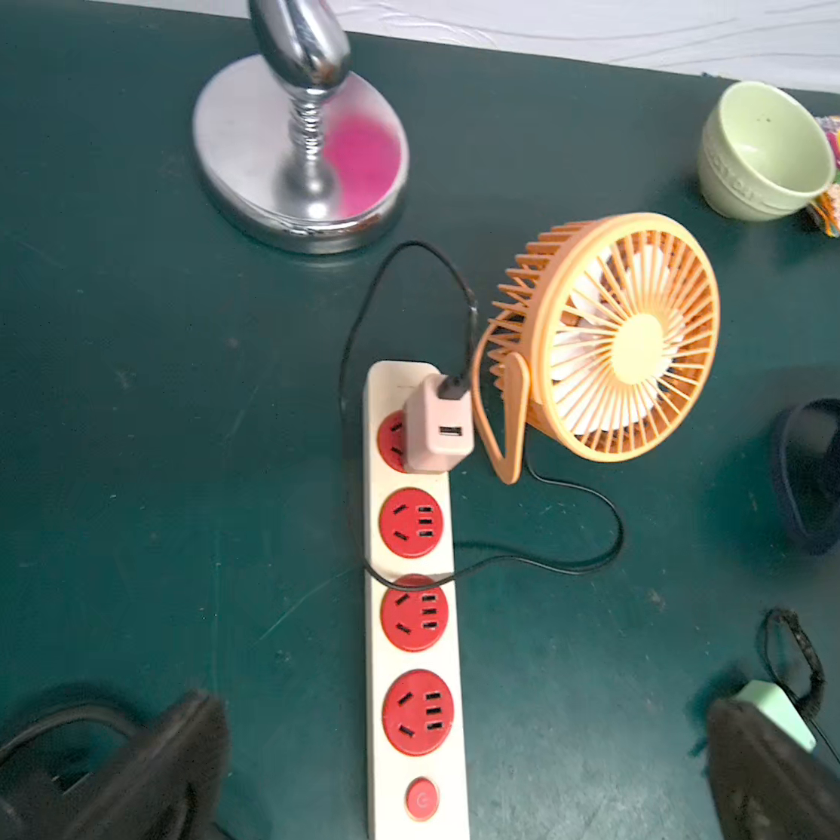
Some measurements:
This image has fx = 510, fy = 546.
To turn away from the orange desk fan at (620,336), should the wrist camera pan left or right? left
What sign is the orange desk fan at (620,336)'s horizontal offset from centre if rightward counts as positive, positive or negative? positive
